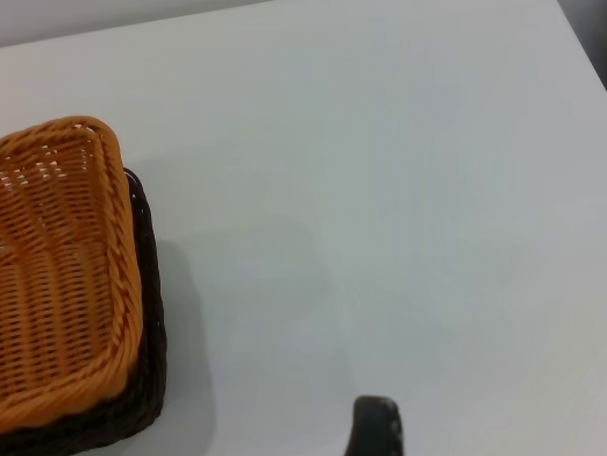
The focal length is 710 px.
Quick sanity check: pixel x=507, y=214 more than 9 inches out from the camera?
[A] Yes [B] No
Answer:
[A]
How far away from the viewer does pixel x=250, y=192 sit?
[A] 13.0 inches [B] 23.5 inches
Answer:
[B]
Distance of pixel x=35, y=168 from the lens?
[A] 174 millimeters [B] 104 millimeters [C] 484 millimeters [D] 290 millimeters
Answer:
[C]
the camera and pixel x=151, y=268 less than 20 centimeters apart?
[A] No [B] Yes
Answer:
[A]
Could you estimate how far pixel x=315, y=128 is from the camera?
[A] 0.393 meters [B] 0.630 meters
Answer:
[B]
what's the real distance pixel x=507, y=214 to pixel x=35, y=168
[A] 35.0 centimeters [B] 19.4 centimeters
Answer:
[A]
